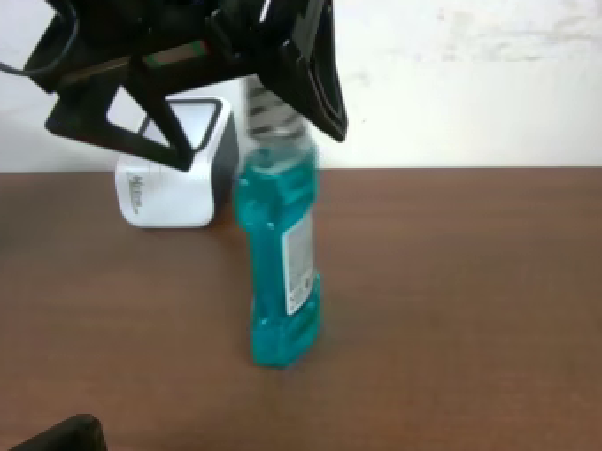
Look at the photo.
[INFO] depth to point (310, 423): 31.9 centimeters
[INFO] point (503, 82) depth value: 56.3 centimeters
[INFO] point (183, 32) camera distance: 22.4 centimeters
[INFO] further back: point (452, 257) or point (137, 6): point (452, 257)
